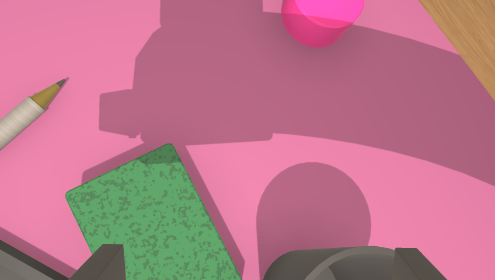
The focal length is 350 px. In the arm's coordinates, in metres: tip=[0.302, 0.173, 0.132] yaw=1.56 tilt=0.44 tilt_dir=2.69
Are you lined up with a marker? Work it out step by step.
Marker: pixel (26, 113)
Spot straight below the gripper: (217, 238)
Error right in the image ≈ -0.127 m
Error up in the image ≈ 0.079 m
Image right, in the arm's axes = (cos(yaw), sin(yaw)) = (cos(1.56), sin(1.56)) = (0.011, 1.000)
Image up, in the arm's axes = (-sin(yaw), cos(yaw)) = (-1.000, 0.011)
Move = error right × image right + error up × image up = -0.127 × (0.011, 1.000) + 0.079 × (-1.000, 0.011) = (-0.080, -0.126) m
Target = tip + move = (0.302, 0.173) + (-0.080, -0.126) = (0.222, 0.047) m
Distance to move = √((-0.080)² + (-0.126)²) = 0.149 m
Lined up (within 0.02 m)? 0.149 ≥ 0.02, so no
